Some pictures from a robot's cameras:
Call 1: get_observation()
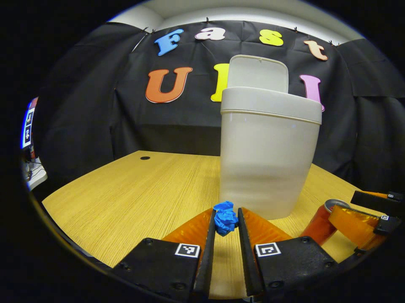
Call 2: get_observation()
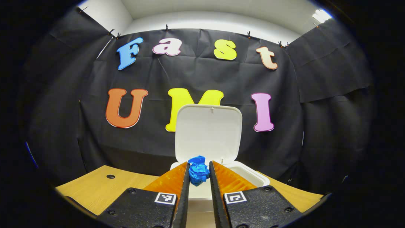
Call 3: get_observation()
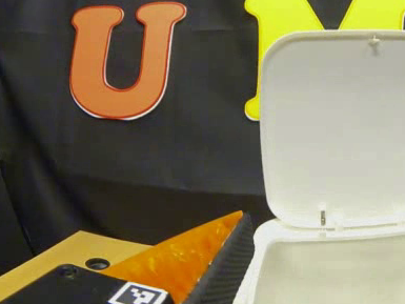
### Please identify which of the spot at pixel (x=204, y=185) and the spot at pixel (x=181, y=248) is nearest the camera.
spot at pixel (x=181, y=248)

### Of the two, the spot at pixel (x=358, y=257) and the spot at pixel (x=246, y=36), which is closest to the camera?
spot at pixel (x=358, y=257)

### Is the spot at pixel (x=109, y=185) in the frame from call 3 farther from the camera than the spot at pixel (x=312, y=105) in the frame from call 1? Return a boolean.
True

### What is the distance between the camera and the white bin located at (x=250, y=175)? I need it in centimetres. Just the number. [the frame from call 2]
23.0

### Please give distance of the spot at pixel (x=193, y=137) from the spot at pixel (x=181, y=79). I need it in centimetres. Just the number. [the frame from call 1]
39.6

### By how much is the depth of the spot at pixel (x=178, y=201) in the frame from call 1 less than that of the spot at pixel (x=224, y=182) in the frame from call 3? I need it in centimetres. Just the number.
35.4

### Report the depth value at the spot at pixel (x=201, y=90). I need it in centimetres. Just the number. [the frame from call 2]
69.9

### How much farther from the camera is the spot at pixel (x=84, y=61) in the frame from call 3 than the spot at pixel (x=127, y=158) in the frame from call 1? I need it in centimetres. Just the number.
11.0

